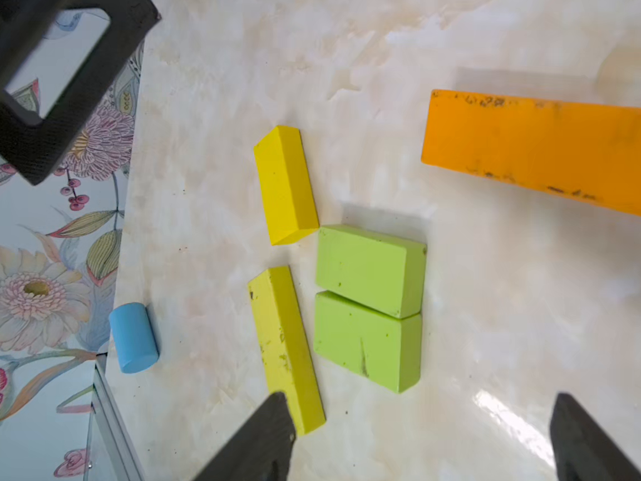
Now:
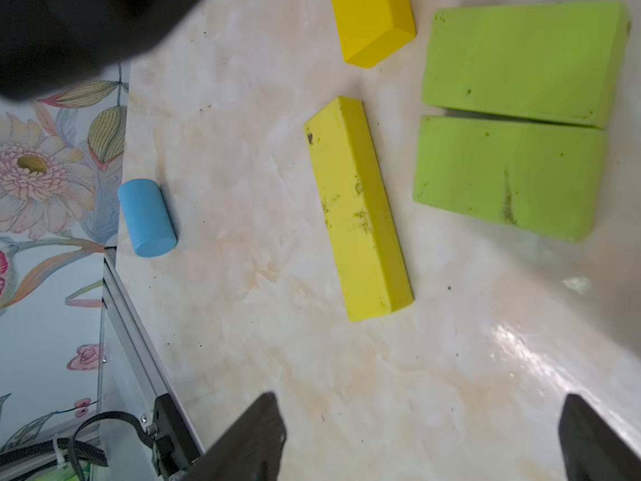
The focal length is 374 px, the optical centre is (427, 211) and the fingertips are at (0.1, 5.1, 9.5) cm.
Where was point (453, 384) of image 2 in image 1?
out of view
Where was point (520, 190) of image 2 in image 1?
[369, 354]
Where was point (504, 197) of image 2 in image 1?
[361, 358]
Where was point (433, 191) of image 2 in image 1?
[323, 347]
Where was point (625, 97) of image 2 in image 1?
[428, 292]
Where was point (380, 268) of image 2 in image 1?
[297, 400]
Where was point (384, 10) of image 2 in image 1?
[292, 218]
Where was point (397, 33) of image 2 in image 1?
[302, 231]
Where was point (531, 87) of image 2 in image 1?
[370, 288]
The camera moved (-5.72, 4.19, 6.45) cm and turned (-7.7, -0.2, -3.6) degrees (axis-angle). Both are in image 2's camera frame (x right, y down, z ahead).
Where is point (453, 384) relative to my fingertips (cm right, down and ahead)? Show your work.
Same point in image 1: out of view, so can't triangulate
Estimated depth ≈ 15.0 cm
Right of the camera ≈ 1.1 cm
Down from the camera ≈ 6.5 cm
From the fingertips = (right, down, depth) − fingertips = (1.1, 6.5, 15.0) − (0.1, 5.1, 9.5) = (1.0, 1.4, 5.5) cm
Between the fingers? no
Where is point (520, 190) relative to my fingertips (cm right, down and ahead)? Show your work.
Same point in image 1: (369, 354)
Lens distortion: small
With the camera's turn undone = (369, 354) rotated by (7.7, 0.2, 3.6) degrees = (366, 295)
Shift in x = 366 − 520 = -154 px
Pixels from centre = 366 − 427 = -61 px
Depth = (focal length × move right − pixels from centre × move ahead) ÷ shift = (374 × (-5.72) − (-61) × 6.45) ÷ (-154) = (-2139.28 − (-393.45)) ÷ (-154) = -1745.83 ÷ (-154) = 11.3 cm
Right of the camera = (x − centre x) × depth ÷ focal length = (520 − 427) × 11.3 ÷ 374 = 2.8 cm
Down from the camera = (y − centre y) × depth ÷ focal length = (190 − 211) × 11.3 ÷ 374 = -0.6 cm
From the fingertips = (right, down, depth) − fingertips = (2.8, -0.6, 11.3) − (0.1, 5.1, 9.5) = (2.7, -5.7, 1.8) cm
Between the fingers? no
